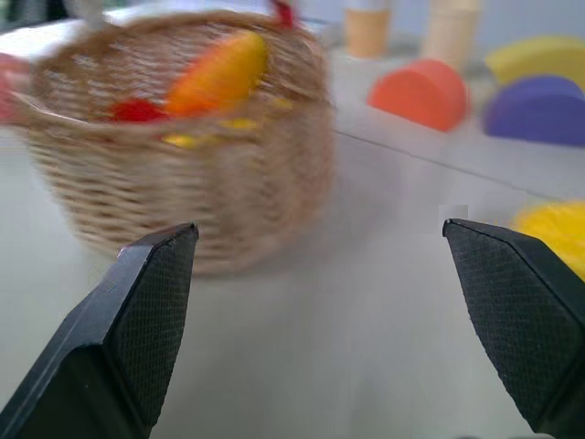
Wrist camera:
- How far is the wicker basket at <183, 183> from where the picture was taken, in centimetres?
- 16 cm
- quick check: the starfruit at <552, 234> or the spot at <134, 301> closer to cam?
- The spot at <134, 301>
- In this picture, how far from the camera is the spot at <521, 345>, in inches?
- 3 in
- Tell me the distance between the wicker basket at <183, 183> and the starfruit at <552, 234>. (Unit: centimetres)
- 19 cm
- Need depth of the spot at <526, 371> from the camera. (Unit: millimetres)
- 69 mm
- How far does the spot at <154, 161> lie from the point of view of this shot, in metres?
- 0.16 m
